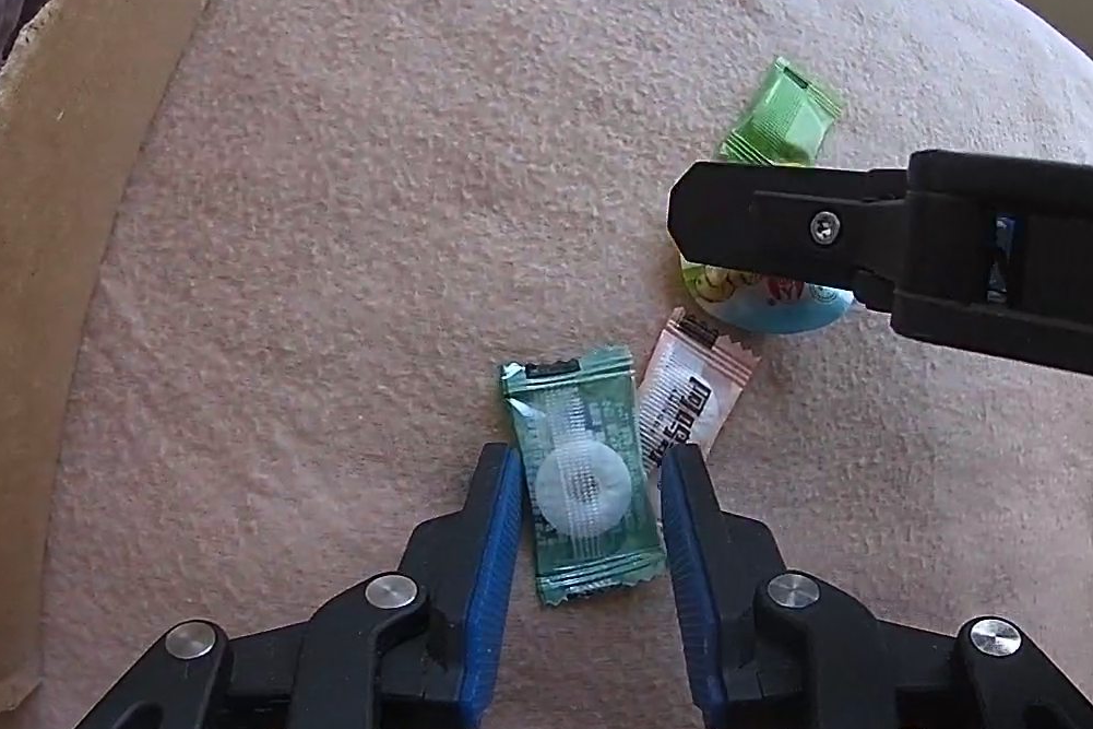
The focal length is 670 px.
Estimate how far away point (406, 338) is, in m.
0.125
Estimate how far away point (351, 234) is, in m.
0.128
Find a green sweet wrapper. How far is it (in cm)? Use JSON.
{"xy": [595, 529], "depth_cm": 12.0}
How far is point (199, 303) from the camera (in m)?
0.113
